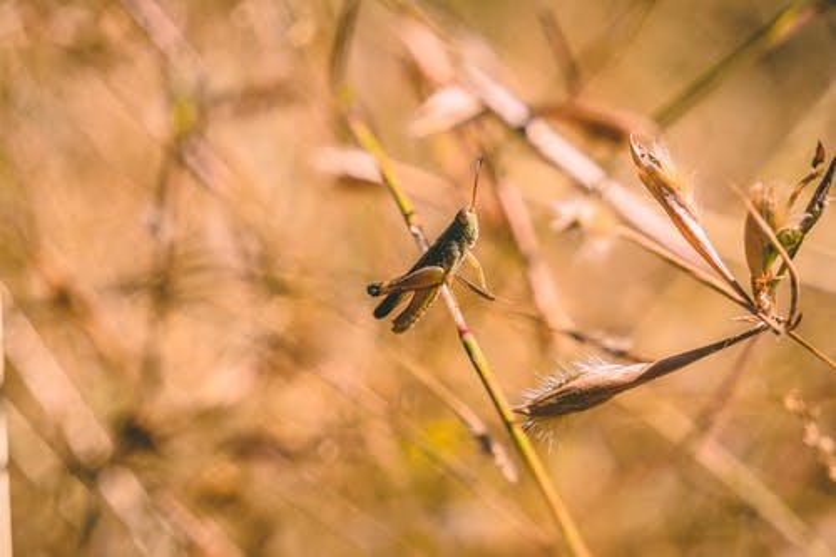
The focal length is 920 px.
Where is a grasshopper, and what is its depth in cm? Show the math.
Location: (435, 270)
Edges: (392, 328), (480, 158)
Span in the image = sqrt((480 - 392)**2 + (328 - 158)**2) = 191 px
True span ~ 2.4 cm
Distance = focal length * true span / span in the image = 920 * 2.4 / 191 = 11.6 cm
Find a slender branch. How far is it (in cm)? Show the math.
Location: (475, 350)
Edges: (351, 112), (579, 554)
Span in the image = sqrt((579 - 351)**2 + (554 - 112)**2) = 497 px
True span ~ 6.8 cm
Distance = focal length * true span / span in the image = 920 * 6.8 / 497 = 12.6 cm
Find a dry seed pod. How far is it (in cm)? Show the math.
Location: (607, 380)
Edges: (517, 410), (764, 330)
Span in the image = sqrt((764 - 517)**2 + (410 - 330)**2) = 260 px
True span ~ 3.4 cm
Distance = focal length * true span / span in the image = 920 * 3.4 / 260 = 12.0 cm
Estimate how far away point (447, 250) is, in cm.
11.6
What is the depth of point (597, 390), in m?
0.12
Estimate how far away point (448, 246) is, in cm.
11.6
